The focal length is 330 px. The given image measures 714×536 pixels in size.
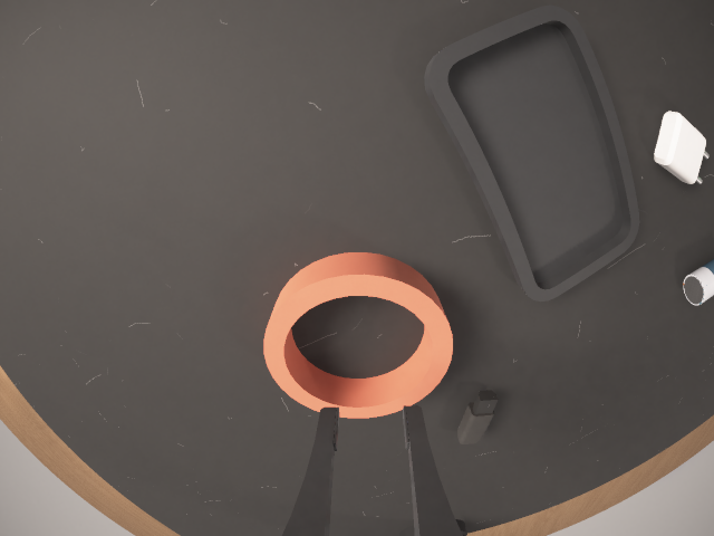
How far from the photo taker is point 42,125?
124 mm

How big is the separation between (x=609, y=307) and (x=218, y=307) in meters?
0.25

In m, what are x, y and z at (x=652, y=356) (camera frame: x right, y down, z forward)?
(0.267, 0.080, 0.209)

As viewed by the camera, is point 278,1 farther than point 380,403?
No

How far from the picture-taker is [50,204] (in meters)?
0.15

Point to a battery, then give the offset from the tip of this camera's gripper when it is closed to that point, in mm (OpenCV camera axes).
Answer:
[700,284], offset (254, -47, 26)

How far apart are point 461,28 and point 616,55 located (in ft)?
0.30

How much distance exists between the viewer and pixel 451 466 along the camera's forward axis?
25.6cm

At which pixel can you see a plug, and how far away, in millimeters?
[476,418], 203 millimeters

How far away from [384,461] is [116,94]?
318 mm

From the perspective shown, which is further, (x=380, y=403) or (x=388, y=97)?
(x=380, y=403)

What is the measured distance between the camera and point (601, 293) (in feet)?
0.58

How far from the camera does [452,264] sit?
6.58 inches

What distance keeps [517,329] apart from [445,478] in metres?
0.18

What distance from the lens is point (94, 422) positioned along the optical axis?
0.804ft

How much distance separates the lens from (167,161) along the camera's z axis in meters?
0.14

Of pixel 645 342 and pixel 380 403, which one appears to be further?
pixel 645 342

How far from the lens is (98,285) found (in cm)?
17.2

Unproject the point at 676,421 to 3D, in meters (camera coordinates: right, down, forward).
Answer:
(0.455, 0.218, 0.278)
